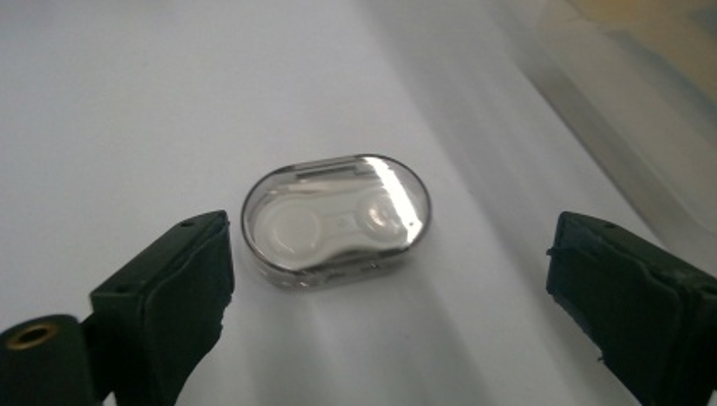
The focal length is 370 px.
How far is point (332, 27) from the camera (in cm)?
18.9
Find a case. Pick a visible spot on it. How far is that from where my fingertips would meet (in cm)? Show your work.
Where the fingertips would meet: pixel (386, 224), depth ~ 11.2 cm
Case: pixel (337, 220), depth ~ 13.6 cm
Forward = object depth - fingertip depth = 13.6 - 11.2 = 2.4 cm
Right of the fingertips ~ -1.6 cm
Down from the fingertips ~ 0.0 cm
Total distance = sqrt(forward**2 + right**2 + down**2) = sqrt(2.4**2 + (-1.6)**2 + 0.0**2) = 2.9 cm
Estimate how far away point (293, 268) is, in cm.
12.2
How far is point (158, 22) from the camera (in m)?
0.179
